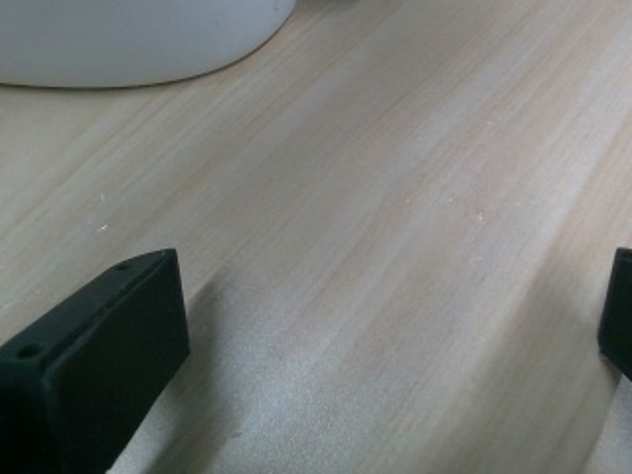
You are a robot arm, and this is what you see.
Quick one: depth of pixel (313, 433), in mm? Number only.
88
how much further back is pixel (631, 93) compared to pixel (202, 451)
In mm, please. Number only.
36
At what distance from the camera does pixel (522, 44) appear, in mm? Number only.
136
Looking at this photo, is pixel (388, 22) farther from the camera than pixel (465, 380)?
Yes.
What's the camera's distance to pixel (579, 239), in mm? Number only.
103
Q: distance between pixel (465, 380) and pixel (313, 433), in mm? Number only.
34
How far do you reckon pixel (631, 93) is from pixel (522, 44), in mm? Number only.
37
Measure pixel (202, 451) to pixel (579, 239), straight line. In mm, please. Number only.
100
